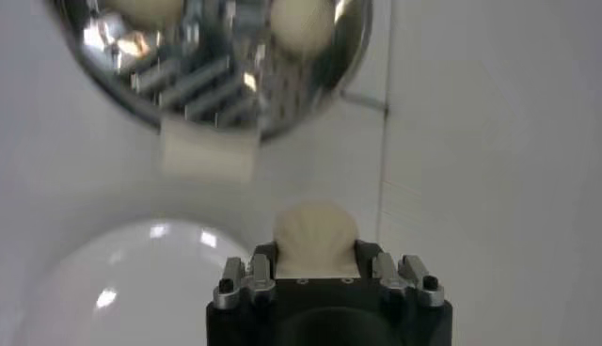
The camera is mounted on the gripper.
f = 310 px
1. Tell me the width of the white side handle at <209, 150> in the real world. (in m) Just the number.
0.047
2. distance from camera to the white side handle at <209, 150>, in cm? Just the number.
27.4
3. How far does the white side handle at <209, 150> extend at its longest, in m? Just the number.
0.083
